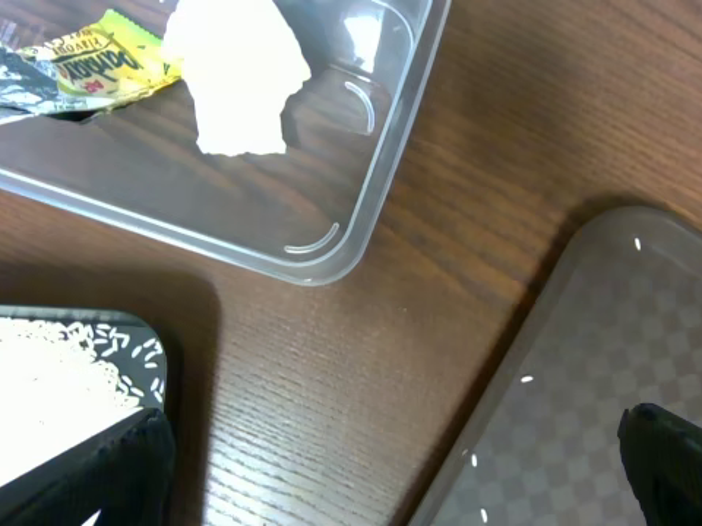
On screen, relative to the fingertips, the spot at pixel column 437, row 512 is lower.
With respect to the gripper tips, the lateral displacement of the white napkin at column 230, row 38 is 78 millimeters to the left.
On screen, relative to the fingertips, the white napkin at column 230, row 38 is higher.
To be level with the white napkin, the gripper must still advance 174 millimeters.
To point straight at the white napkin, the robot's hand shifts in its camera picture up.
